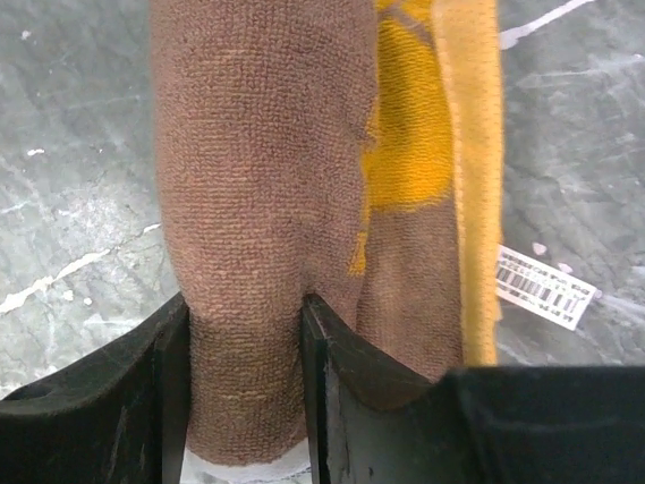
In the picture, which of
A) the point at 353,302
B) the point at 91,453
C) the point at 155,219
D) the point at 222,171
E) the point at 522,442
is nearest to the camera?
the point at 522,442

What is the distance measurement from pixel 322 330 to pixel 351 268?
0.126 ft

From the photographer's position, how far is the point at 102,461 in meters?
0.063

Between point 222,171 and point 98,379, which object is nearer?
point 98,379

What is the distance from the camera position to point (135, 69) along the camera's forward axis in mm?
182

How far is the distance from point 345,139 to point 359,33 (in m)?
0.028

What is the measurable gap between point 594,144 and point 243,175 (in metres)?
0.126

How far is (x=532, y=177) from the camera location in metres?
0.177

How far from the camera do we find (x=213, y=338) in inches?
4.69

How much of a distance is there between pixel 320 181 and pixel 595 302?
0.368 feet

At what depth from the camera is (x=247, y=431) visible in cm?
12.2

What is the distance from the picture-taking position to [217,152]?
11.4 cm

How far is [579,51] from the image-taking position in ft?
0.573

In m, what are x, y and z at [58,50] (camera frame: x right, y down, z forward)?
(-0.105, -0.076, 0.184)

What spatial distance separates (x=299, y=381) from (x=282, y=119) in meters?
0.066

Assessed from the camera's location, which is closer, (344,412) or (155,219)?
(344,412)

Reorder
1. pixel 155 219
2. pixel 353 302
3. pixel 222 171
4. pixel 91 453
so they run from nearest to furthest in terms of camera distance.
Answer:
pixel 91 453, pixel 222 171, pixel 353 302, pixel 155 219

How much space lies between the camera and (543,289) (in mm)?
178

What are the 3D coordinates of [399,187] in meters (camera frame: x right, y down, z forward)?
(0.024, -0.017, 0.159)

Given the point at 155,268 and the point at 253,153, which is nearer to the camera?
the point at 253,153

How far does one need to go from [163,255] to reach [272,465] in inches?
3.59

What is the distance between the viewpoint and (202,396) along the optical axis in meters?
0.122

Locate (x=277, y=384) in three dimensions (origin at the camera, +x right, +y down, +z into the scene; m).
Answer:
(-0.012, 0.036, 0.123)
